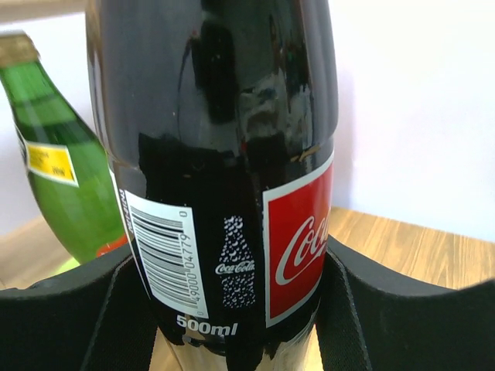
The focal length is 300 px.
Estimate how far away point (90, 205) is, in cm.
22.1
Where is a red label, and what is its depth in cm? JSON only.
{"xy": [298, 205], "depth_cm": 7.1}
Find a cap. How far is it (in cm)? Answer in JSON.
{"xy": [18, 49], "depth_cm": 18.2}
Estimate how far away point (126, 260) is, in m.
0.094
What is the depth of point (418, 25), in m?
0.448
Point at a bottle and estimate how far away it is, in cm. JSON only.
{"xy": [213, 92], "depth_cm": 5.6}
